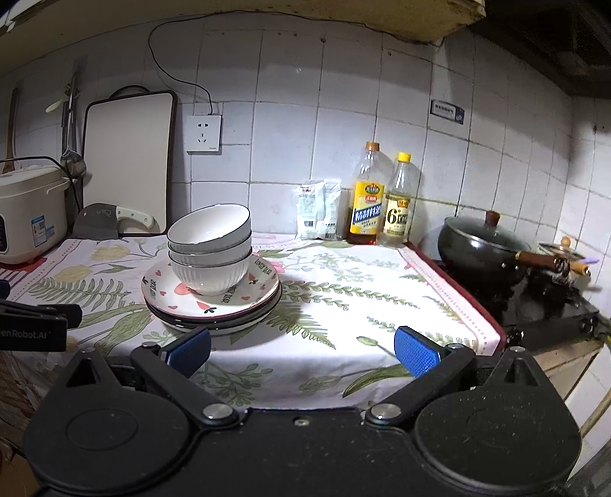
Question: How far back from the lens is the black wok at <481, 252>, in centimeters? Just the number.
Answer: 53.2

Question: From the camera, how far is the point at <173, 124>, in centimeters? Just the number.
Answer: 57.9

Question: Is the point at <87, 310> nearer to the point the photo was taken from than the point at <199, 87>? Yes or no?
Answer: yes

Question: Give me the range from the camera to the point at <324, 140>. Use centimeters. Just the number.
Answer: 65.0

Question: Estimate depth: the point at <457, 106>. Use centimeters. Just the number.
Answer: 62.5

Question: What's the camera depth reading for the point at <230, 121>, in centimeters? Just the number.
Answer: 60.7

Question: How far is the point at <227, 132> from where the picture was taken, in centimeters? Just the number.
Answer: 61.8

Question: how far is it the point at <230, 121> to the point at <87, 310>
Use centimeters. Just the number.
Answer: 51.6

